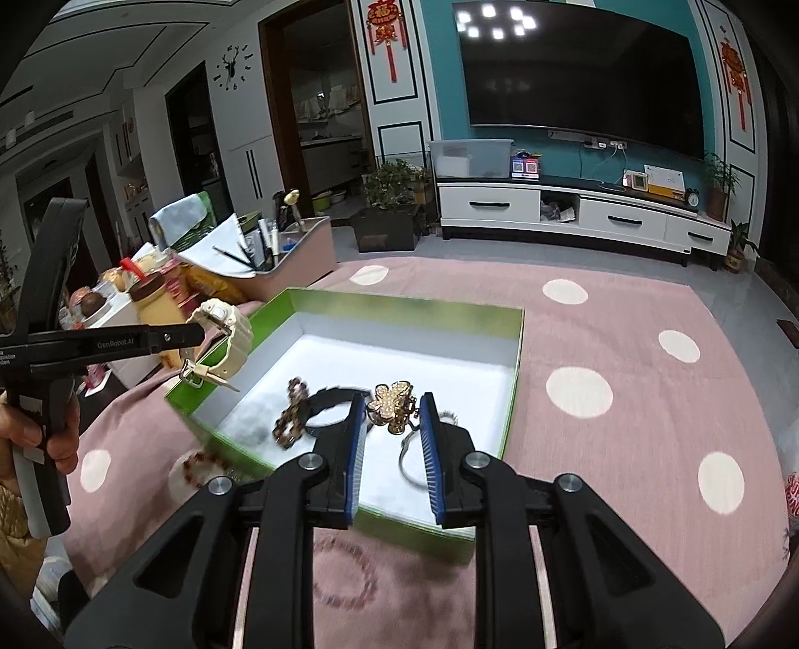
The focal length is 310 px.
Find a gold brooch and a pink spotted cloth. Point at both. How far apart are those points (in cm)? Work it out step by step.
Gold brooch: at (392, 406), depth ≈ 12.4 cm
Pink spotted cloth: at (633, 465), depth ≈ 17.7 cm
Offset across the image ≈ 21.6 cm
Depth offset = 17.7 − 12.4 = 5.3 cm
Total distance = √(offset across the image² + depth offset²) = √(21.6² + 5.3²) = 22.2 cm
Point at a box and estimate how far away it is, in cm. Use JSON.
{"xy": [328, 339], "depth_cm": 38.1}
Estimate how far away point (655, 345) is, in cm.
28.0
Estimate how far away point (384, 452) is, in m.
0.239
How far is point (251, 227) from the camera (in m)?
0.567
